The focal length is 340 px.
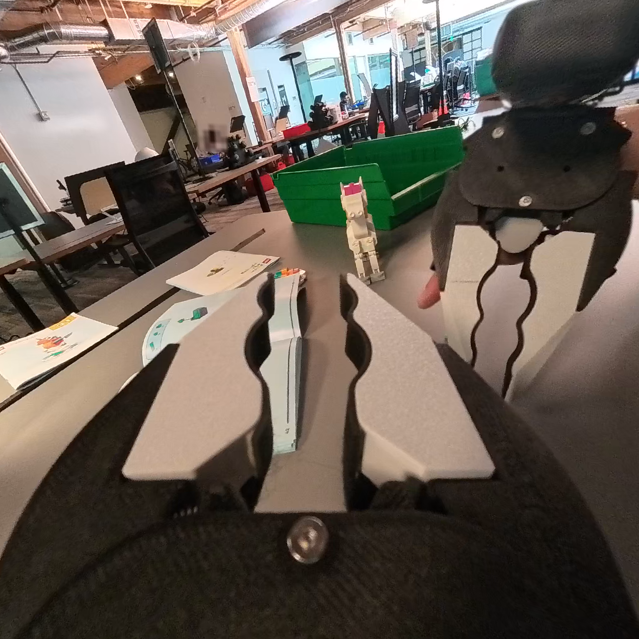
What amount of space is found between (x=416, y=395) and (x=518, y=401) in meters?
0.17

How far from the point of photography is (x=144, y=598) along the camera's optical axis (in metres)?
0.04

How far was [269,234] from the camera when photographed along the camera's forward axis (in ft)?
2.18

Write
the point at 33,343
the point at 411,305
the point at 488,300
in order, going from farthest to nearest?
the point at 33,343 > the point at 411,305 > the point at 488,300

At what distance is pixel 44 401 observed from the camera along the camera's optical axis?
1.158 feet

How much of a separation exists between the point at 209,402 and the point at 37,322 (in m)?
2.73

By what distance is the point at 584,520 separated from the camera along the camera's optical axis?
0.06m

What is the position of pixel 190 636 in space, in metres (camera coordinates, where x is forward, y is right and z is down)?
(0.042, -0.016, 0.039)

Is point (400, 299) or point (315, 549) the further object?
point (400, 299)

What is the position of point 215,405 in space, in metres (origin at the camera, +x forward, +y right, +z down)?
(0.076, -0.024, 0.019)

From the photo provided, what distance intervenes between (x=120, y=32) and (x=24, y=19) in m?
1.15

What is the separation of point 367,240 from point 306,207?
0.960 feet

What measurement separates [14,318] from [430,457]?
14.788ft

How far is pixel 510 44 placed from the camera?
0.375ft

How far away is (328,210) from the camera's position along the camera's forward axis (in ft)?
1.93

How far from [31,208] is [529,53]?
220.1cm

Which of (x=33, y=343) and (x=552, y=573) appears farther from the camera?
(x=33, y=343)

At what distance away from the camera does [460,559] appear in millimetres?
50

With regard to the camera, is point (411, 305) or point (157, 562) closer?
point (157, 562)

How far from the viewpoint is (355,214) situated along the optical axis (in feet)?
1.10

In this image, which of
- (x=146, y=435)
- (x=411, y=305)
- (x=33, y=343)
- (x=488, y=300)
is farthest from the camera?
(x=33, y=343)

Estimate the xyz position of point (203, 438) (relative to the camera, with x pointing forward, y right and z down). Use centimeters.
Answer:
(6.9, -2.4, 2.4)

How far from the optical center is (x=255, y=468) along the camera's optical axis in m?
0.07
